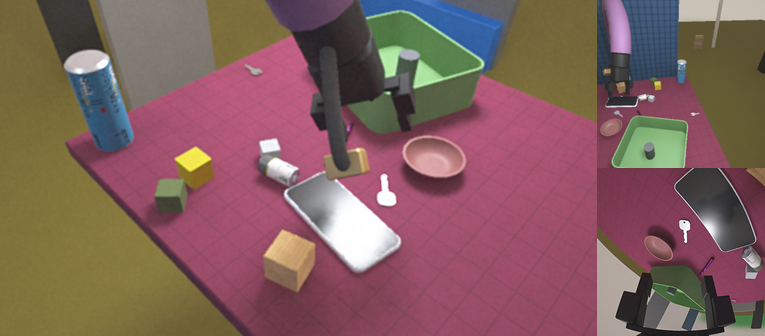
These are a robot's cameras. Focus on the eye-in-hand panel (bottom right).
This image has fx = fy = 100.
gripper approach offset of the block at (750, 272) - 2.5cm.
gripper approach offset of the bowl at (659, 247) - 13.3cm.
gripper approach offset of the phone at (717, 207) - 6.0cm.
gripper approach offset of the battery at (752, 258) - 2.5cm.
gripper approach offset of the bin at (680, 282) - 6.8cm.
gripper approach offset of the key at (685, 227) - 9.3cm.
